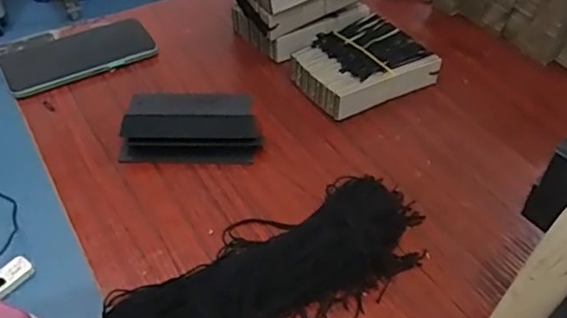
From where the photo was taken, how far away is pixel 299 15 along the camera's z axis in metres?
0.595

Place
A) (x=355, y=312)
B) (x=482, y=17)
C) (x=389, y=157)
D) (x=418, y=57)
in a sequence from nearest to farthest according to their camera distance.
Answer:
1. (x=355, y=312)
2. (x=389, y=157)
3. (x=418, y=57)
4. (x=482, y=17)

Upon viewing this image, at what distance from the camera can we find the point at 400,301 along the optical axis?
0.416m

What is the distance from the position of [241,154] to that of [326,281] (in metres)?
0.159

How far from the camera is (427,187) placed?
50.6 centimetres

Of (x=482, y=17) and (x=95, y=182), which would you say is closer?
(x=95, y=182)

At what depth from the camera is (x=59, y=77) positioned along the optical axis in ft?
1.955

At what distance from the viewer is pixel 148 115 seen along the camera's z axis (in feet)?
1.768

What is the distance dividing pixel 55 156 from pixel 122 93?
0.119 m

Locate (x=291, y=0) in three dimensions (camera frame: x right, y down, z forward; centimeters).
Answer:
(0.8, -16.5, 57.4)

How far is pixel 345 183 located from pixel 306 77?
0.485 feet

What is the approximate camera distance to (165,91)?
2.002 feet

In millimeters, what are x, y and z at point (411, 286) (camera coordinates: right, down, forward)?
(98, 98, 425)

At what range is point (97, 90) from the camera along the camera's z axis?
607 mm

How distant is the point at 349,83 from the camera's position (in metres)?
0.549

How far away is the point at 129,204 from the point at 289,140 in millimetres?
156

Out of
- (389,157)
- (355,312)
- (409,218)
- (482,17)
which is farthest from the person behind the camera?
(482,17)

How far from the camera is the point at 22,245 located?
1304 mm

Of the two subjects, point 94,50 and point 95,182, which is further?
point 94,50

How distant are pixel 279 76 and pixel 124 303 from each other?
30.7 centimetres

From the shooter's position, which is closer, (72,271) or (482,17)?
(482,17)

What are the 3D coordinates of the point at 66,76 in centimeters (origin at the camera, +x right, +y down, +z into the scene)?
(-23.3, -8.9, 59.8)

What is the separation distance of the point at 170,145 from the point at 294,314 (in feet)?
0.670
